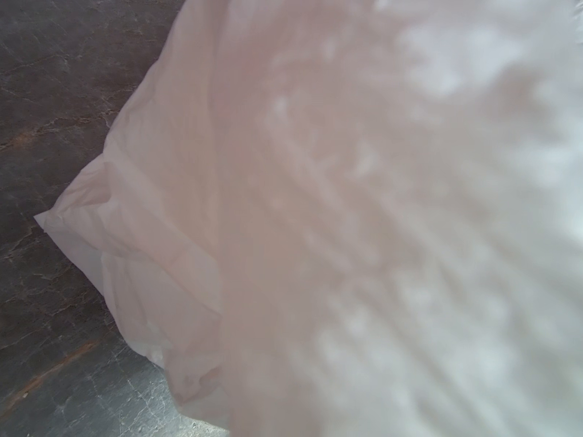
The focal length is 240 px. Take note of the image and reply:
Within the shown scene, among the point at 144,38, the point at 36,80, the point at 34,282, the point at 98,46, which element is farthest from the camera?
the point at 144,38

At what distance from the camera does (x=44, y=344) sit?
176mm

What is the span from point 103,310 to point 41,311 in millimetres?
39

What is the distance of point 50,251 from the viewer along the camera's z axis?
0.623 feet

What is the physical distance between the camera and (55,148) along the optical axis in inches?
8.19

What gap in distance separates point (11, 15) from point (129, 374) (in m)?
0.319

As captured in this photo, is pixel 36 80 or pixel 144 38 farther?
pixel 144 38

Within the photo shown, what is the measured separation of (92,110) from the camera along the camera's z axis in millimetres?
229

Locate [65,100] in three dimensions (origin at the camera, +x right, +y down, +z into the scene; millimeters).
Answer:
(-210, -102, 220)

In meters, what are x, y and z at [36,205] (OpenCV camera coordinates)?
(-0.206, -0.010, 0.193)

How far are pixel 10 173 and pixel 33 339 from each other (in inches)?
4.84

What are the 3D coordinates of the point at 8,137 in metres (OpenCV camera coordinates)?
(-0.233, -0.062, 0.194)

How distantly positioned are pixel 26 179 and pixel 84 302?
0.105 metres

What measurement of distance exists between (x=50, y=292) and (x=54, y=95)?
6.52 inches

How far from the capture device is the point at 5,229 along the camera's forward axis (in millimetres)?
181

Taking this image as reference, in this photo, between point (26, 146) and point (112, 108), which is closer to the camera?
point (26, 146)

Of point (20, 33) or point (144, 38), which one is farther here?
point (144, 38)

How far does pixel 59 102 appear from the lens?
0.218 metres

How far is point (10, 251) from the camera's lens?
179 mm

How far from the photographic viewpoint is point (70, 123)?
0.715 feet

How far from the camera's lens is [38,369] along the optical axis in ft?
0.562

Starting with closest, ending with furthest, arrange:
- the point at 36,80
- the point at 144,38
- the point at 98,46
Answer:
1. the point at 36,80
2. the point at 98,46
3. the point at 144,38

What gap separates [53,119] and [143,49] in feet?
0.393
